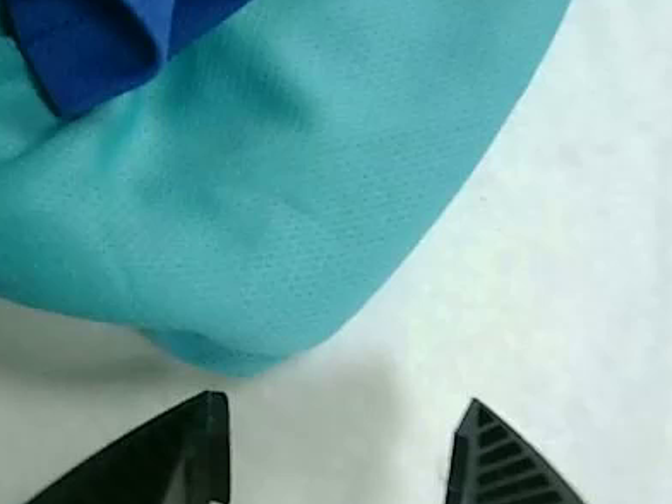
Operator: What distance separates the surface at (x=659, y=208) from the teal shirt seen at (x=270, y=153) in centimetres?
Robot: 7.5
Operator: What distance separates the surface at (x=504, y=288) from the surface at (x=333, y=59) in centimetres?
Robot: 5.1
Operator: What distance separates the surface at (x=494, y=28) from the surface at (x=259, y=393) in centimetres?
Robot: 7.4
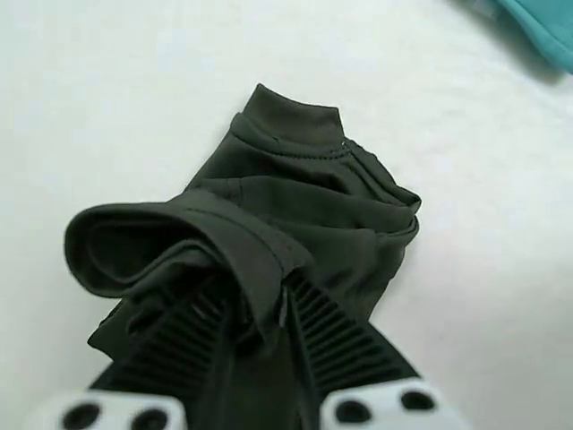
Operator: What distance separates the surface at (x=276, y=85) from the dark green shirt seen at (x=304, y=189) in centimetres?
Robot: 5.9
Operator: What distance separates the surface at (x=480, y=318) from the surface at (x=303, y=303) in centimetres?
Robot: 13.6
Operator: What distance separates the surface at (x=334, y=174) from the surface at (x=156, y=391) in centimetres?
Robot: 13.4
